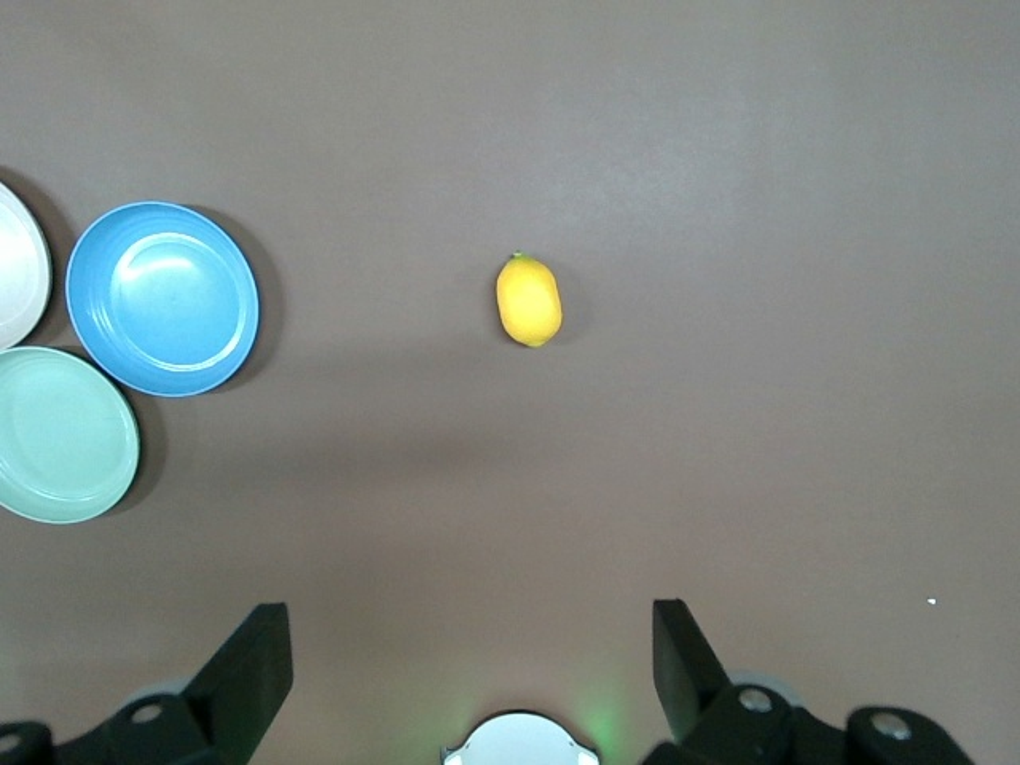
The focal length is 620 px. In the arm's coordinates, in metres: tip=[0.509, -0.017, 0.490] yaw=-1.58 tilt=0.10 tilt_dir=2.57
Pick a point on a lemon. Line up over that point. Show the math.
Lemon: at (526, 282)
Going straight down, the gripper lands at: (524, 346)
Gap right in the image ≈ 0.004 m
Gap up in the image ≈ 0.069 m
Image right, in the arm's axes = (cos(yaw), sin(yaw)) = (cos(-1.58), sin(-1.58)) = (-0.009, -1.000)
Image up, in the arm's axes = (-sin(yaw), cos(yaw)) = (1.000, -0.009)
Move = gap right * image right + gap up * image up = 0.004 * (-0.009, -1.000) + 0.069 * (1.000, -0.009) = (0.069, -0.005) m
Goal = tip + move = (0.509, -0.017) + (0.069, -0.005) = (0.578, -0.022) m
Length of the move = sqrt(0.069^2 + (-0.005)^2) = 0.069 m
Lined up already (within 0.02 m)? 0.069 >= 0.02, so no
